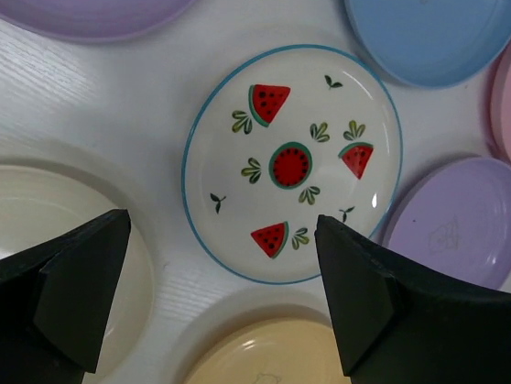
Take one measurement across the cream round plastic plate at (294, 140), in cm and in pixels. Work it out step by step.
True size ≈ 20.9 cm
Opposite edges: (195, 234), (385, 89)
Size in pixels = √((385 − 195)² + (234 − 89)²) = 239 px
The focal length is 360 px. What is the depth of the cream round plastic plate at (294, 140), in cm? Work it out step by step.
Depth = focal length × true size ÷ size in pixels = 360 × 20.9 ÷ 239 = 31.5 cm
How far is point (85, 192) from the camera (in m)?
0.27
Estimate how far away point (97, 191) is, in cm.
27.0
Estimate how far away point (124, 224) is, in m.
0.15
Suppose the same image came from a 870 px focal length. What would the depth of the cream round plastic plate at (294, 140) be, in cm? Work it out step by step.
Depth = focal length × true size ÷ size in pixels = 870 × 20.9 ÷ 239 = 76.1 cm
